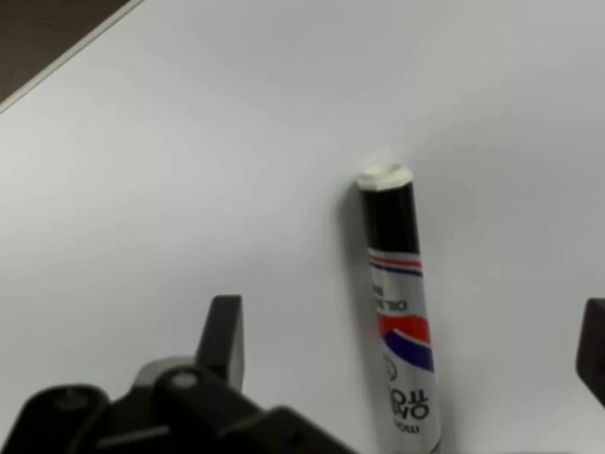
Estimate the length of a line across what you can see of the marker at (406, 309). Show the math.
True span ≈ 1.5 cm
Edges: (378, 312), (425, 307)
Span in pixels = √((425 - 378)² + (312 - 307)²) = 47 px
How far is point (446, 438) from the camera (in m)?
0.223
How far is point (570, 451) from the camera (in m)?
0.222
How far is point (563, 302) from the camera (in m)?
0.204
